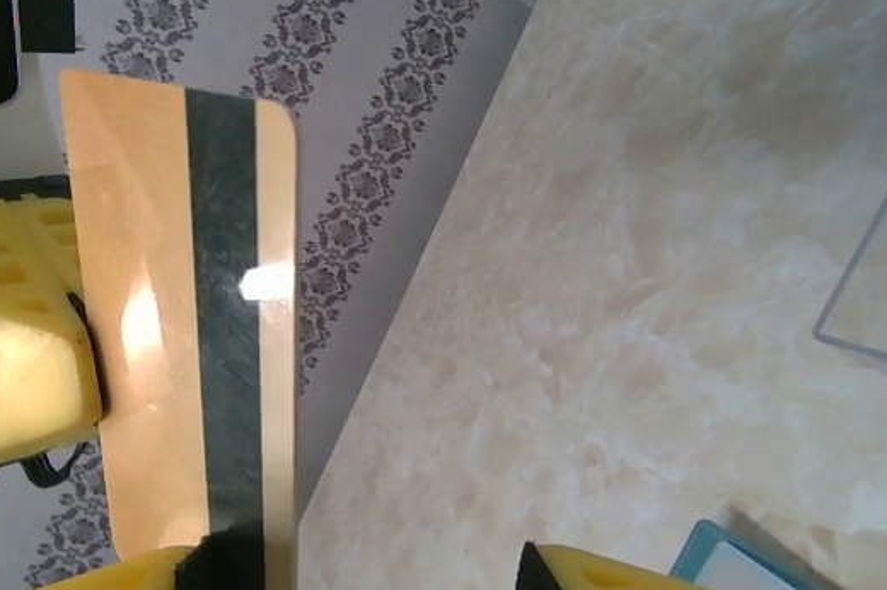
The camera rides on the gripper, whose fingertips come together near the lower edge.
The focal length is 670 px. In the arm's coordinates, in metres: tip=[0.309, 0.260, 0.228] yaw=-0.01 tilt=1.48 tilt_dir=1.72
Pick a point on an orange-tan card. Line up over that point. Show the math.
Orange-tan card: pixel (140, 251)
Going straight down, the gripper lands at: (366, 577)
Error right in the image: about 0.018 m, ignoring height (the point only appears left of the landing spot because of the viewpoint)
Error up in the image: about 0.024 m
Image right, in the arm's axes = (cos(yaw), sin(yaw)) = (cos(-0.01), sin(-0.01)) = (1.000, -0.010)
Image up, in the arm's axes = (-sin(yaw), cos(yaw)) = (0.010, 1.000)
Move = error right * image right + error up * image up = 0.018 * (1.000, -0.010) + 0.024 * (0.010, 1.000) = (0.018, 0.024) m
New position = tip + move = (0.309, 0.260) + (0.018, 0.024) = (0.327, 0.284) m
Distance to move = sqrt(0.018^2 + 0.024^2) = 0.030 m
Lined up to begin with (within 0.02 m)? 0.030 >= 0.02, so no
